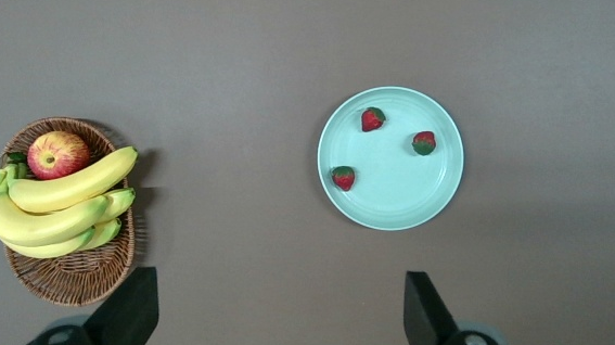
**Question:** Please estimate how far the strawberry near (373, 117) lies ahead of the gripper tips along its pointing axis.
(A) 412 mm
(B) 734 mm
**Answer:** (A) 412 mm

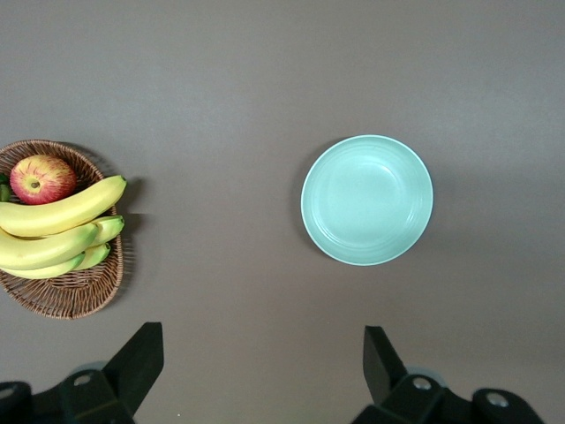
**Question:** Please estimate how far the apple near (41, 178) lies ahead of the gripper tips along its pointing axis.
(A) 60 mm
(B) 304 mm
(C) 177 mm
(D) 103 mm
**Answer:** (B) 304 mm

